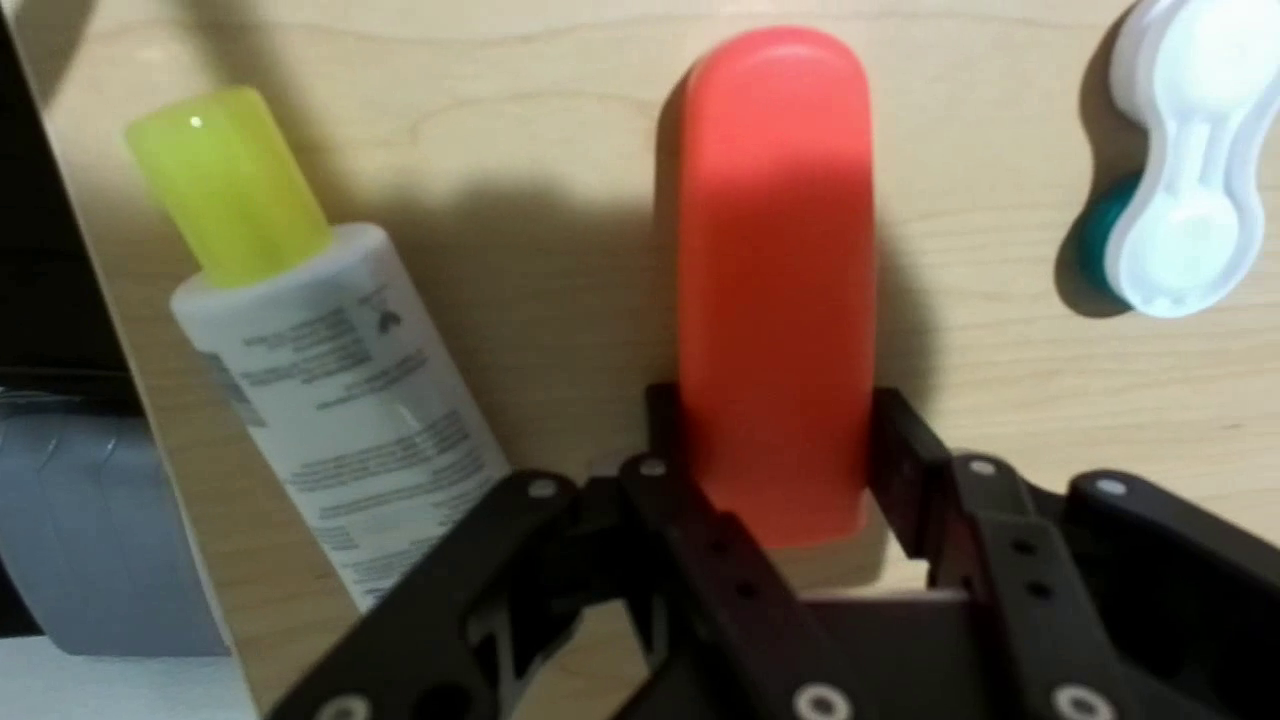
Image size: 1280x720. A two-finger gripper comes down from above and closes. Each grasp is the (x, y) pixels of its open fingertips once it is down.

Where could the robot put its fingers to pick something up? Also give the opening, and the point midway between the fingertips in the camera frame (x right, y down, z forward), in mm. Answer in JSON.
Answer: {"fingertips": [[209, 394], [509, 326]], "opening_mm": 64, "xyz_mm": [-60, 0, 153]}

